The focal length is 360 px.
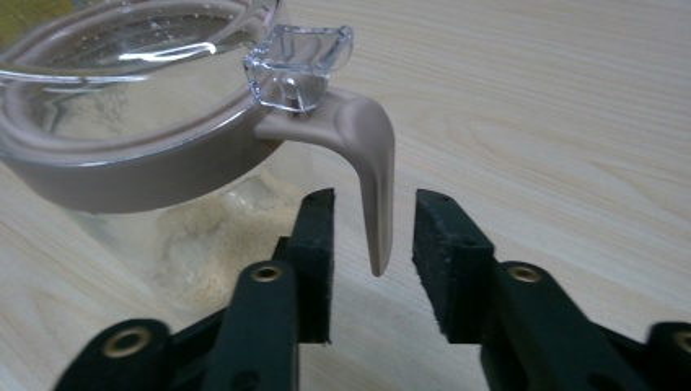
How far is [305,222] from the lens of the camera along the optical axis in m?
0.084

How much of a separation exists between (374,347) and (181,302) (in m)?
0.083

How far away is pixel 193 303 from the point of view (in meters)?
0.150

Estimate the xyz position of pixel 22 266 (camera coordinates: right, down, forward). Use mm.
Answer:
(-149, 33, 162)

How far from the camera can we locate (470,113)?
0.725 ft

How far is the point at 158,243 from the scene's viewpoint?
0.467 ft

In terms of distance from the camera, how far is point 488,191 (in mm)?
183

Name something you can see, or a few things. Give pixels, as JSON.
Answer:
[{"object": "matt beige plastic latch", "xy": [370, 173]}]

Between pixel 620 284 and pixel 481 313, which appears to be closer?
pixel 481 313

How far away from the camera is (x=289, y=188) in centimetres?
18.7

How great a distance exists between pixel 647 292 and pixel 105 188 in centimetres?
20.3

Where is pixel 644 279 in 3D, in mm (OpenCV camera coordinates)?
(129, 36, 151)

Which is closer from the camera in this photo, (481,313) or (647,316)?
(481,313)

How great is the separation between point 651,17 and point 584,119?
6.53 inches

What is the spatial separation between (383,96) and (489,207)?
0.102m

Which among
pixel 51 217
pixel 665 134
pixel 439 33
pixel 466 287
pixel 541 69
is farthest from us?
pixel 439 33

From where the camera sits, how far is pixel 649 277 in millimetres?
152

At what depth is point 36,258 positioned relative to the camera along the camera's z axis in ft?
0.540
